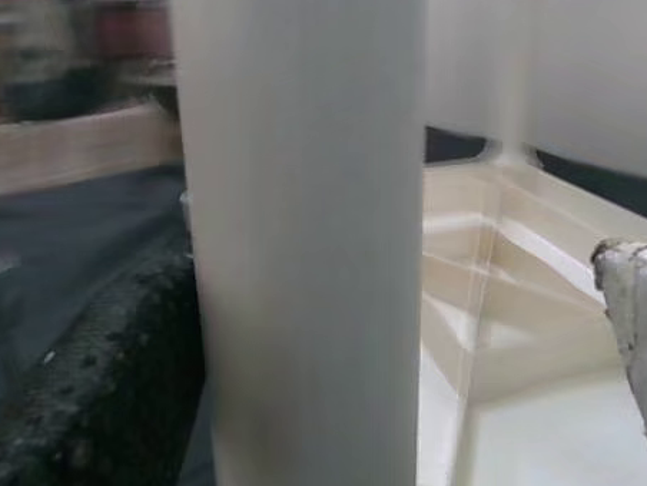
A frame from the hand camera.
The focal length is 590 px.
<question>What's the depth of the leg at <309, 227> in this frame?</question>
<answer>2.9 inches or so.</answer>
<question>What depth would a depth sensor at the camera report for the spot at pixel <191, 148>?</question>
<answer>3.1 inches from the camera.</answer>
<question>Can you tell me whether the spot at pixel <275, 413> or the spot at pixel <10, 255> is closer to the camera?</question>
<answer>Closer: the spot at pixel <275, 413></answer>
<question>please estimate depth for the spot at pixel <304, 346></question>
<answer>It's about 3.1 inches away.</answer>
